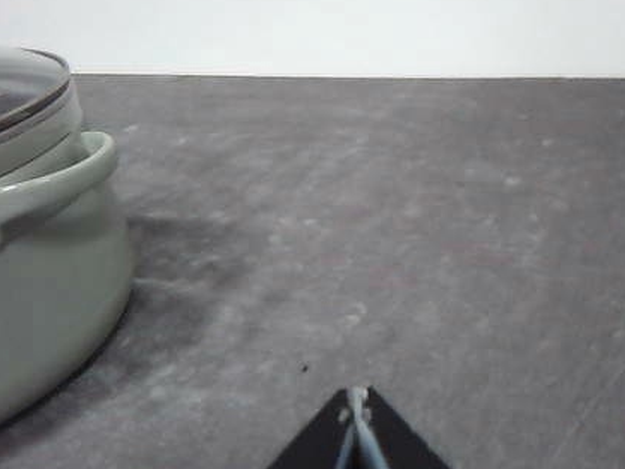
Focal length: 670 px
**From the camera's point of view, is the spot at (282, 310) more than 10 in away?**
yes

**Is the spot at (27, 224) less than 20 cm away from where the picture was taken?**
no

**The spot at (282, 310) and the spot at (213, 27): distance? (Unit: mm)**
approx 567 mm

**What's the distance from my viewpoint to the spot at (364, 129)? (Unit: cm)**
64.6 cm, roughly.

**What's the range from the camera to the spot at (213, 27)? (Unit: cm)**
86.2 cm or so.

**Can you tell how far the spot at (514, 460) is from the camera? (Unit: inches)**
Depth: 10.6 in.

